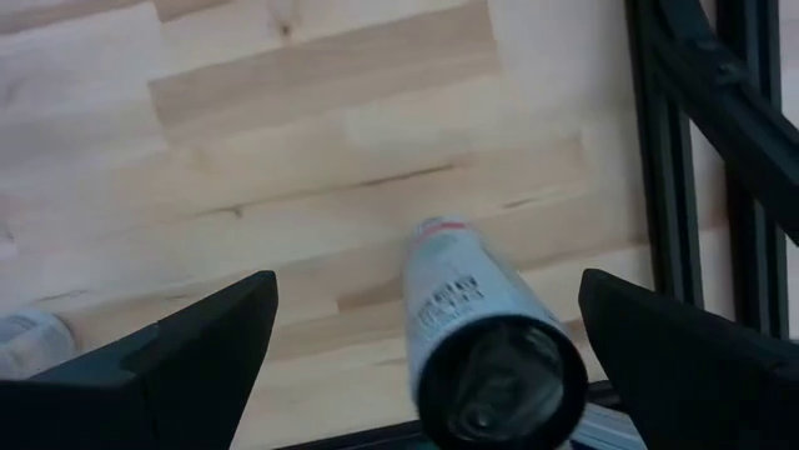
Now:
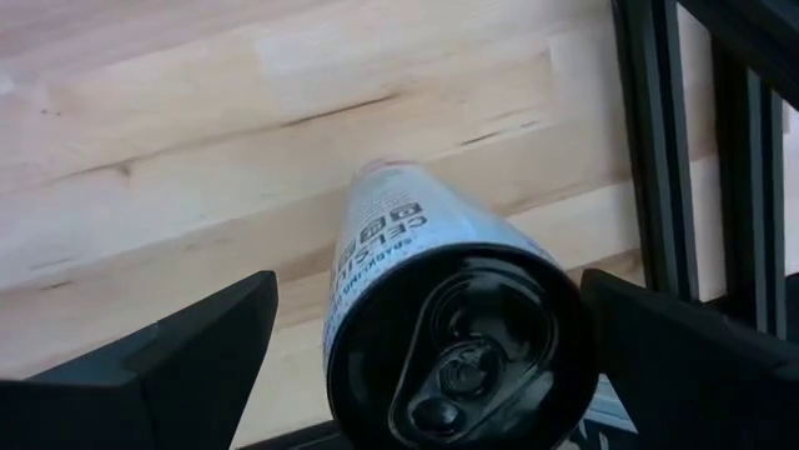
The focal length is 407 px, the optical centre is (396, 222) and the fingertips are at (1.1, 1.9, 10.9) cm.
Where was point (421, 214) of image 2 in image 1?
[477, 289]
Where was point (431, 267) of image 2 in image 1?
[483, 327]
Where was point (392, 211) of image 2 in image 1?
[457, 282]
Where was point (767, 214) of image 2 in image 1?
[771, 281]
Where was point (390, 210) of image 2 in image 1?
[454, 280]
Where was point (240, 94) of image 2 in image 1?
[330, 160]
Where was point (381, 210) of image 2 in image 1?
[446, 275]
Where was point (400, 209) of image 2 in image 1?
[461, 280]
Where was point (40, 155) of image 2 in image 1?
[178, 198]
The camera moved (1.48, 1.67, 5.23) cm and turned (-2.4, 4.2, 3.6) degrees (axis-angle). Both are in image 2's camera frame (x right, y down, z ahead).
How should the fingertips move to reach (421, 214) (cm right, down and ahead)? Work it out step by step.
In image 1: (477, 289)
Lens distortion: small
Without the rotation = (477, 289) rotated by (2.4, -4.2, -3.6) degrees = (449, 267)
Disparity in y = 267 - 214 = 53 px
Pixels from centre = 267 - 222 = 45 px
Depth = (focal length * move down - pixels from centre * move ahead) / disparity = (407 * 1.67 - 45 * 5.23) / 53 = (679.69 - 235.35) / 53 = 444.34 / 53 = 8.4 cm
Right of the camera = (x - centre x) * depth / focal length = (421 - 396) * 8.4 / 407 = 0.5 cm
Down from the camera = (y - centre y) * depth / focal length = (214 - 222) * 8.4 / 407 = -0.2 cm
From the fingertips = (right, down, depth) - fingertips = (0.5, -0.2, 8.4) - (1.1, 1.9, 10.9) = (-0.6, -2.1, -2.5) cm
Would closing now pinch that exact spot? no
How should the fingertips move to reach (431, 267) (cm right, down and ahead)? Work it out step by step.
In image 1: (483, 327)
Lens distortion: small
Without the rotation = (483, 327) rotated by (2.4, -4.2, -3.6) degrees = (457, 303)
Disparity in y = 303 - 267 = 36 px
Pixels from centre = 303 - 222 = 81 px
Depth = (focal length * move down - pixels from centre * move ahead) / disparity = (407 * 1.67 - 81 * 5.23) / 36 = (679.69 - 423.63) / 36 = 256.06 / 36 = 7.1 cm
Right of the camera = (x - centre x) * depth / focal length = (431 - 396) * 7.1 / 407 = 0.6 cm
Down from the camera = (y - centre y) * depth / focal length = (267 - 222) * 7.1 / 407 = 0.8 cm
From the fingertips = (right, down, depth) - fingertips = (0.6, 0.8, 7.1) - (1.1, 1.9, 10.9) = (-0.5, -1.1, -3.8) cm
Would closing now pinch that exact spot? no
